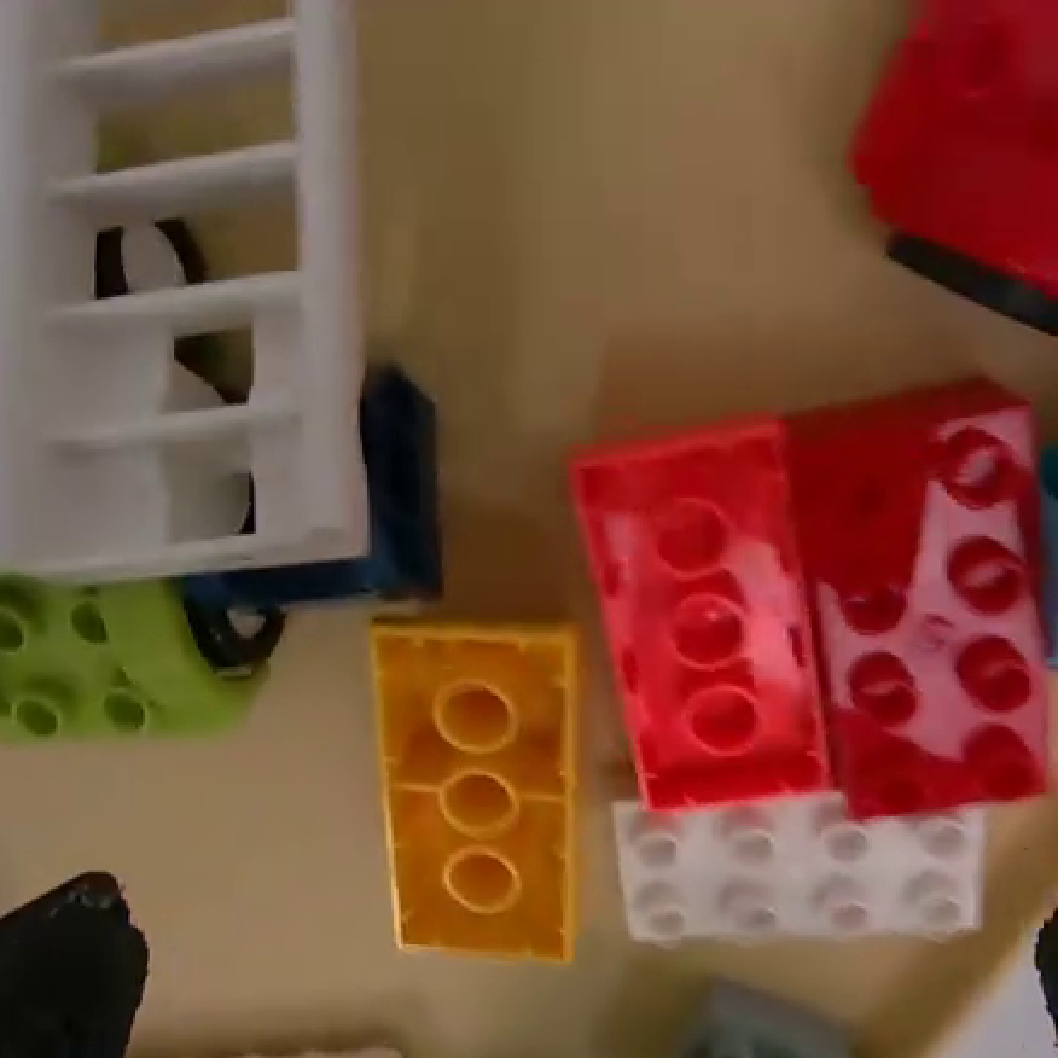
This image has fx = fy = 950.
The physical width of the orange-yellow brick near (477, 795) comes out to 3.3 centimetres.
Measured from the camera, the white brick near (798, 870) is 17.2 centimetres away.
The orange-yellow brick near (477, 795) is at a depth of 16.1 centimetres.
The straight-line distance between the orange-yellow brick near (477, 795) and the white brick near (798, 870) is 6.1 centimetres.
